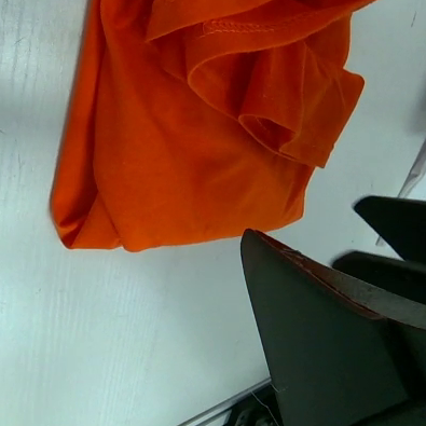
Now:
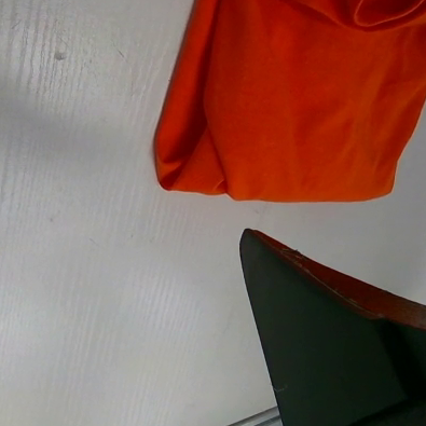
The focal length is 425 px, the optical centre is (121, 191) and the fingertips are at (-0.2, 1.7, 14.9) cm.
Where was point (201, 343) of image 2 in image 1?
[127, 369]
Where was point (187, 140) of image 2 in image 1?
[82, 203]
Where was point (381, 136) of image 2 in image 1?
[286, 175]
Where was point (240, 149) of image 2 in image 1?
[133, 210]
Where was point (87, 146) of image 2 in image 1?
out of view
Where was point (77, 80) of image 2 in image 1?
out of view
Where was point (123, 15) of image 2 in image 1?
out of view
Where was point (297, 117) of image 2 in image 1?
[189, 174]
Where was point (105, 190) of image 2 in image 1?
[4, 257]
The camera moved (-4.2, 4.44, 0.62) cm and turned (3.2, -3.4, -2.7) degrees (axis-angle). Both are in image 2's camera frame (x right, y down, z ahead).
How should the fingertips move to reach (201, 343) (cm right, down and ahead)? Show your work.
Same point in image 1: (127, 369)
Lens distortion: small
With the camera's turn undone = (127, 369) rotated by (-3.2, 3.4, 2.7) degrees = (144, 399)
Parallax in x = 144 - 201 = -57 px
Pixels from centre = 144 - 121 = 23 px
Depth = (focal length * move right - pixels from centre * move ahead) / parallax = (425 * (-4.2) - 23 * 0.62) / (-57) = (-1785 - 14.26) / (-57) = -1799.26 / (-57) = 31.6 cm
Right of the camera = (x - centre x) * depth / focal length = (201 - 121) * 31.6 / 425 = 5.9 cm
Down from the camera = (y - centre y) * depth / focal length = (343 - 191) * 31.6 / 425 = 11.3 cm
From the fingertips = (right, down, depth) - fingertips = (5.9, 11.3, 31.6) - (-0.2, 1.7, 14.9) = (6.1, 9.6, 16.7) cm
If I closed now, would that point be between the fingertips? no
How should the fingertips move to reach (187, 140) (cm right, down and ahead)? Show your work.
Same point in image 1: (82, 203)
Lens distortion: small
With the camera's turn undone = (82, 203) rotated by (-3.2, 3.4, 2.7) degrees = (106, 225)
Parallax in y = 225 - 140 = 85 px
Pixels from centre = 225 - 191 = 34 px
Depth = (focal length * move down - pixels from centre * move ahead) / parallax = (425 * 4.44 - 34 * 0.62) / 85 = (1887 - 21.08) / 85 = 1865.92 / 85 = 22.0 cm
Right of the camera = (x - centre x) * depth / focal length = (187 - 121) * 22.0 / 425 = 3.4 cm
Down from the camera = (y - centre y) * depth / focal length = (140 - 191) * 22.0 / 425 = -2.6 cm
From the fingertips = (right, down, depth) - fingertips = (3.4, -2.6, 22.0) - (-0.2, 1.7, 14.9) = (3.6, -4.3, 7.1) cm
If I closed now, would that point be between the fingertips? no
